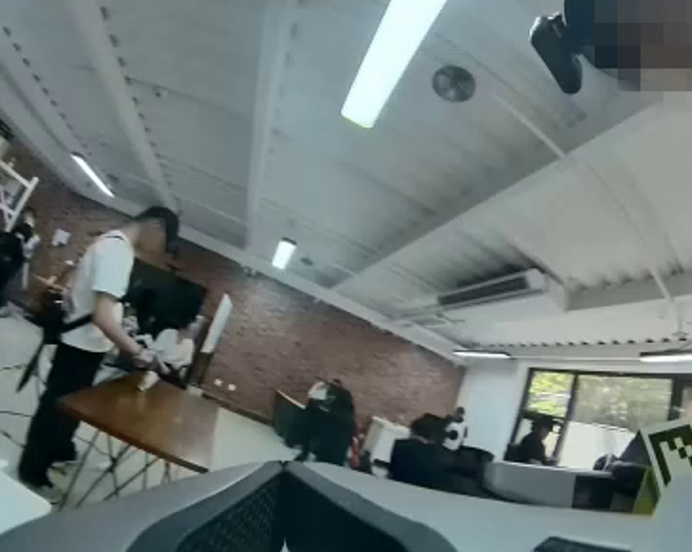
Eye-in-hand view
Q: What's the depth of the spot at pixel x=389, y=191 in this frame (feet)?
A: 8.9 ft
Q: Estimate the distance that separates the spot at pixel x=317, y=67 and the spot at pixel x=170, y=347. (in feet)
A: 9.9 ft
Q: distance camera the spot at pixel x=40, y=463
(in feet)
A: 2.5 ft
Q: Under 4 ft from the camera, the spot at pixel x=317, y=67? Answer yes or no.
A: No
Q: Range to the spot at pixel x=264, y=77 (feet)?
A: 5.4 ft
Q: Estimate the real-world distance between the spot at pixel x=40, y=463 and the spot at pixel x=525, y=134. (in feet)
A: 11.0 ft
Q: How far off is the spot at pixel x=132, y=80 from the spot at pixel x=264, y=77 (feet)?
A: 5.2 ft
